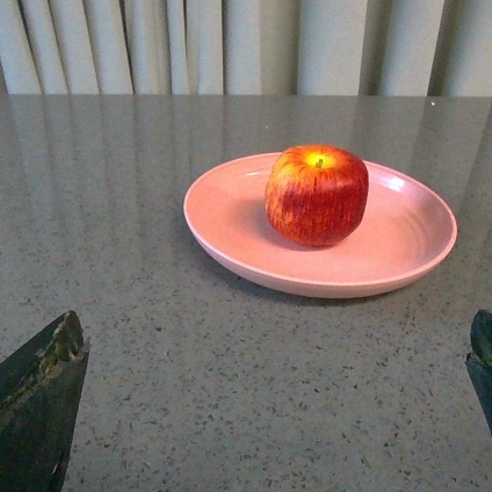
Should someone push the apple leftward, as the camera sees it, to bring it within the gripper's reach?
Yes
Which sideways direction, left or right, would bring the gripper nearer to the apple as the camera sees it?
Right
